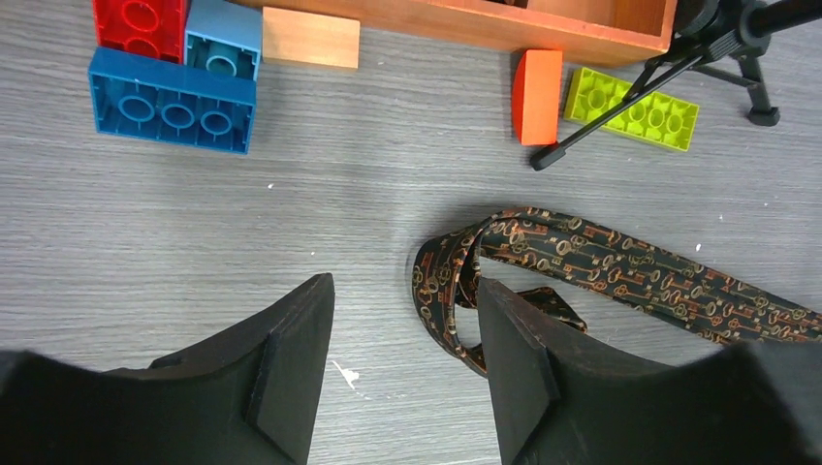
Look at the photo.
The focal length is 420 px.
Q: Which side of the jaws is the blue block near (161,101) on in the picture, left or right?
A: left
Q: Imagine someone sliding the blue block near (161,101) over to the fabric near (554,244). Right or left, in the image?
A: right
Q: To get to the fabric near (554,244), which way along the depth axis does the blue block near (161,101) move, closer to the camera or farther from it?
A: farther
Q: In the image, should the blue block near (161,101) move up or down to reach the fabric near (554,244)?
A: down
